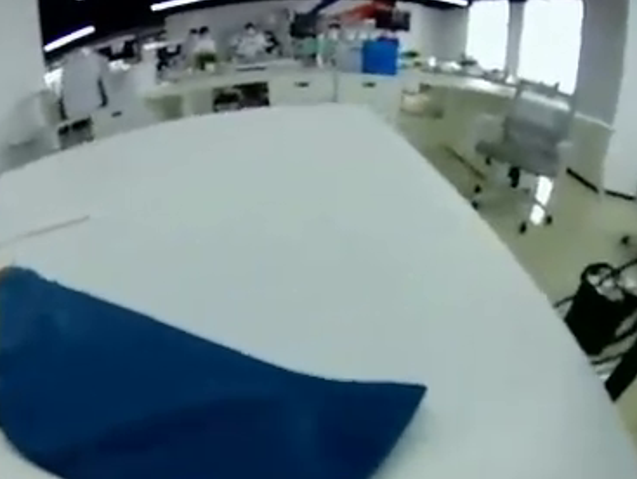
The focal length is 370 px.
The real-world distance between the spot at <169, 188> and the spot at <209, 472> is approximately 0.391 meters.
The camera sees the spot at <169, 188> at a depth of 0.451 meters.
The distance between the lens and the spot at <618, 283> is 1.060 meters.
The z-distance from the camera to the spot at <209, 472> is 0.132 meters.
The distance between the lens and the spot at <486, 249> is 0.308 meters.
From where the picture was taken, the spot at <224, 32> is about 4.688 meters away.
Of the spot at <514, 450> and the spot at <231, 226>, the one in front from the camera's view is the spot at <514, 450>.
